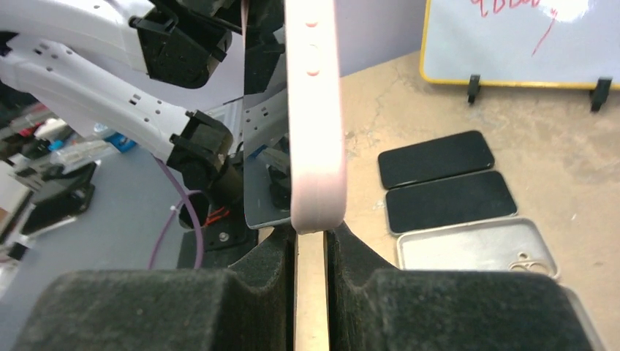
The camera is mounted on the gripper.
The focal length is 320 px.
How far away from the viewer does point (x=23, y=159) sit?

roughly 104.6 cm

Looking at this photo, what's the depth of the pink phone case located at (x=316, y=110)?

roughly 8.0 cm

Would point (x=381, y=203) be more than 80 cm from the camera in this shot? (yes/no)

no

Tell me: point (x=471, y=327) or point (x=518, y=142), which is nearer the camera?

point (x=471, y=327)

